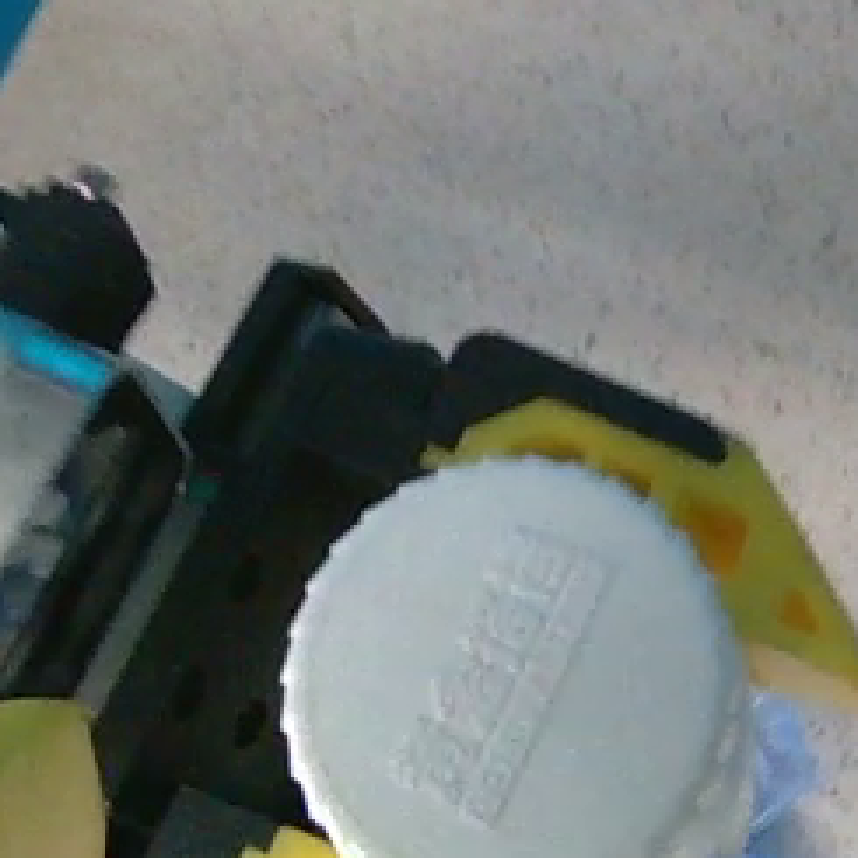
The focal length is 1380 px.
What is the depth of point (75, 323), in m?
0.152
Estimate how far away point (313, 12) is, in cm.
58.6
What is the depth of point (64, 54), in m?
0.671
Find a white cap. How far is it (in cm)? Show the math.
Pixel: (509, 681)
Endpoints: (285, 702), (747, 702)
Apparent size = 747 - 285 = 462 px
Physical size: about 4.0 cm
Depth = focal length * physical size / apparent size = 1380 * 4.0 / 462 = 11.9 cm
